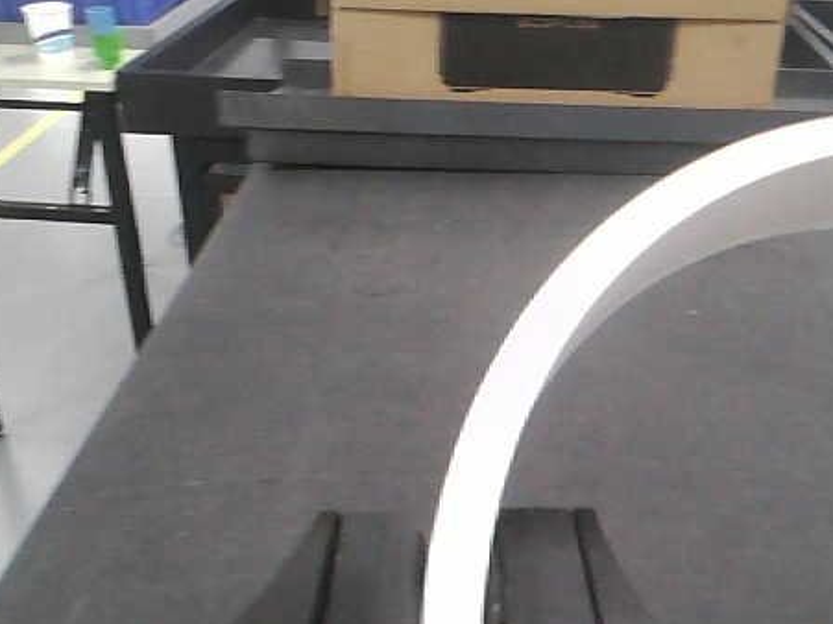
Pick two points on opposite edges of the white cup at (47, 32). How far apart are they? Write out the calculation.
True size ≈ 10.8 cm
Edges: (47, 2), (47, 61)
Size in the image = 61 − 2 = 59 px
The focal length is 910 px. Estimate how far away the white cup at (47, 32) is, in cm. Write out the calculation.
Distance from the camera = focal length × true size / size in the image = 910 × 10.8 / 59 = 166.6 cm
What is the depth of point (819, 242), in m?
0.90
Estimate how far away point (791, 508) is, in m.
0.56
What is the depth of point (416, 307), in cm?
77.5
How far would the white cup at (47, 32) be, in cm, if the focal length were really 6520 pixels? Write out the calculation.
Distance from the camera = focal length × true size / size in the image = 6520 × 10.8 / 59 = 1193.5 cm
